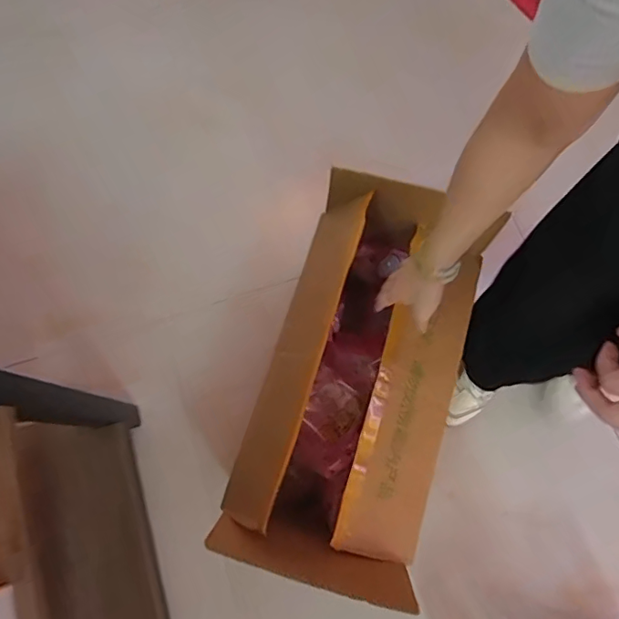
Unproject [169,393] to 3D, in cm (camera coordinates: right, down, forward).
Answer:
(-27.4, 16.3, 99.3)

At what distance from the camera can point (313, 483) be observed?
2.805 ft

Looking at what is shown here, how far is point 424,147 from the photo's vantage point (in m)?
1.565

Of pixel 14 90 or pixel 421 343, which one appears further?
pixel 14 90

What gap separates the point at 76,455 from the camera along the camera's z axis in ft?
2.863

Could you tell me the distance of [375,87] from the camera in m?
1.466

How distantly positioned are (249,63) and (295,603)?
1294 millimetres

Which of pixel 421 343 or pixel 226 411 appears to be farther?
pixel 226 411

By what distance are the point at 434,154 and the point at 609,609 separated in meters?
1.229

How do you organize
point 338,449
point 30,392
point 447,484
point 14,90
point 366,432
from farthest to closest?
point 14,90
point 447,484
point 338,449
point 366,432
point 30,392

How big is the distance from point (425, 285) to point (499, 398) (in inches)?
17.79

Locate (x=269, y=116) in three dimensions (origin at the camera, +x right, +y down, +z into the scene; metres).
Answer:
(-0.113, -0.545, 1.425)

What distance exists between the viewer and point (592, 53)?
0.299 meters

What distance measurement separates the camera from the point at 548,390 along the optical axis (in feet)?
3.043

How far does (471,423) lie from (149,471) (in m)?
0.608

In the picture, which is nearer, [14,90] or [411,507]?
[411,507]

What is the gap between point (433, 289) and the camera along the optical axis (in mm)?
582

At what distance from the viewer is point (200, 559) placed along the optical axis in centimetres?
92.9

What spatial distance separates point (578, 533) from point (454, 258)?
67.6 centimetres

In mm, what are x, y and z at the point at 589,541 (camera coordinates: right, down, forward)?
(507, 421, 919)

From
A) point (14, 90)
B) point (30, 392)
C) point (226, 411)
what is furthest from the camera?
point (14, 90)

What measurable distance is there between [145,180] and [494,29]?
41.99 inches

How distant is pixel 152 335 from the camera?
38.62 inches
